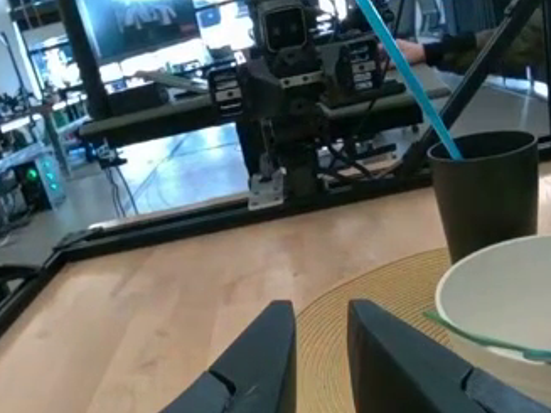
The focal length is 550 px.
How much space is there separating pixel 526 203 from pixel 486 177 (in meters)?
0.04

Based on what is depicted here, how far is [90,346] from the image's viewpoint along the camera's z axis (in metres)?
0.53

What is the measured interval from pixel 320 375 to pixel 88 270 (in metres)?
0.44

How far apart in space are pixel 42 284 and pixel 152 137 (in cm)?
54.4

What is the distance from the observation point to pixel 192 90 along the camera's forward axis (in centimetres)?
124.9

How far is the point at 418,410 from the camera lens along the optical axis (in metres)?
0.07

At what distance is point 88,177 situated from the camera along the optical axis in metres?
5.32

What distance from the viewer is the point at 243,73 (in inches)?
22.24

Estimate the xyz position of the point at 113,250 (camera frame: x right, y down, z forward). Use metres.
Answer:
(-0.235, 0.064, 0.786)

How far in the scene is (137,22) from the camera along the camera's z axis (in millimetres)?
1331

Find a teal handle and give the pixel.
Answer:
(511, 348)

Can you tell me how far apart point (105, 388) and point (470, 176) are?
33.8 centimetres

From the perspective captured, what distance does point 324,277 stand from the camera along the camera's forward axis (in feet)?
1.84

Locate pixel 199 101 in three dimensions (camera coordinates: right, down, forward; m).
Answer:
(-0.162, -0.221, 1.164)

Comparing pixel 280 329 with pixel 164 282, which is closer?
pixel 280 329

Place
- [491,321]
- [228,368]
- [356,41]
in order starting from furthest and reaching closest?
[356,41] > [491,321] > [228,368]

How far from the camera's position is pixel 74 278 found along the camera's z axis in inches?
28.37

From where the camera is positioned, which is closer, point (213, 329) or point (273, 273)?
point (213, 329)
